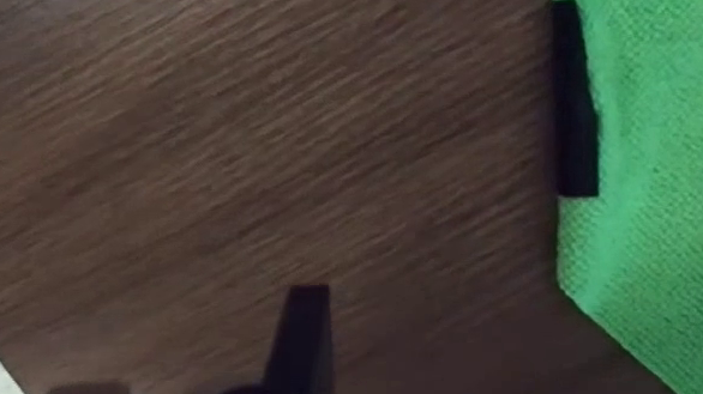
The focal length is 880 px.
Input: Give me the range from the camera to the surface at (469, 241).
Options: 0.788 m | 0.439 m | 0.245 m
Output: 0.245 m
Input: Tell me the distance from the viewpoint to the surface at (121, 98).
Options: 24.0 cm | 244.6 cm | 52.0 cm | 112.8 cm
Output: 24.0 cm
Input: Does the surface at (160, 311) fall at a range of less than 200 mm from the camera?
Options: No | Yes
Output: No
